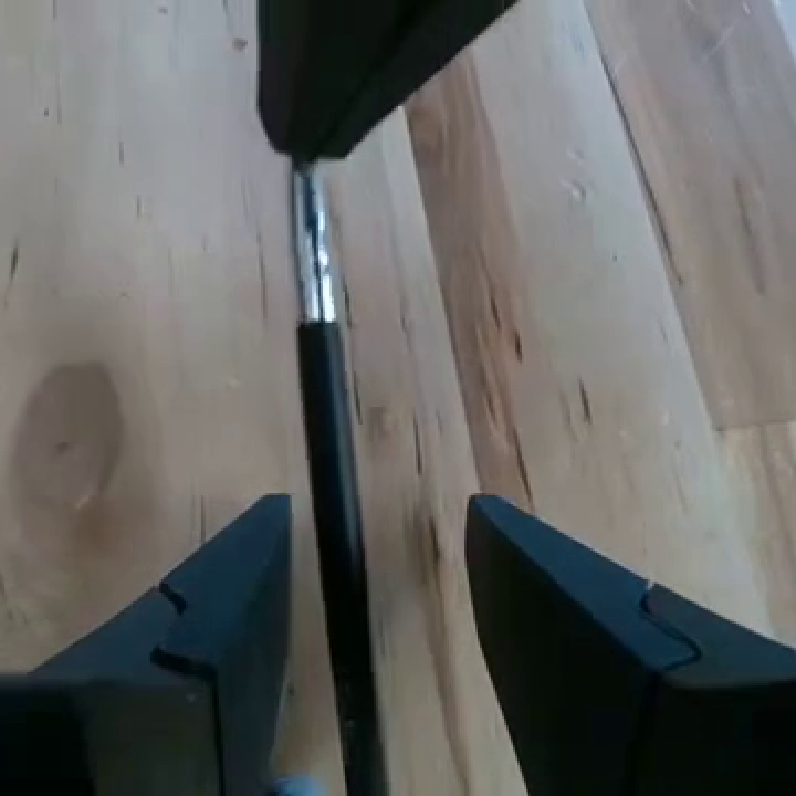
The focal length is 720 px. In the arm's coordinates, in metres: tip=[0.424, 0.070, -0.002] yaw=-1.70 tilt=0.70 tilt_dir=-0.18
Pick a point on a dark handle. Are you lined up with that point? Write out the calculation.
Dark handle: at (326, 463)
Where the gripper would land if lowered vertically: (387, 527)
Gap right in the picture: about -0.011 m
Gap up in the picture: about 0.005 m
Picture right, in the arm's axes = (cos(yaw), sin(yaw)) = (cos(-1.70), sin(-1.70)) = (-0.129, -0.992)
Picture up, in the arm's axes = (-sin(yaw), cos(yaw)) = (0.992, -0.129)
Move = gap right * picture right + gap up * picture up = -0.011 * (-0.129, -0.992) + 0.005 * (0.992, -0.129) = (0.006, 0.010) m
Goal = tip + move = (0.424, 0.070) + (0.006, 0.010) = (0.430, 0.080) m
Distance to move = sqrt(0.006^2 + 0.010^2) = 0.012 m
Lined up (within 0.02 m)? 0.012 < 0.02, so yes
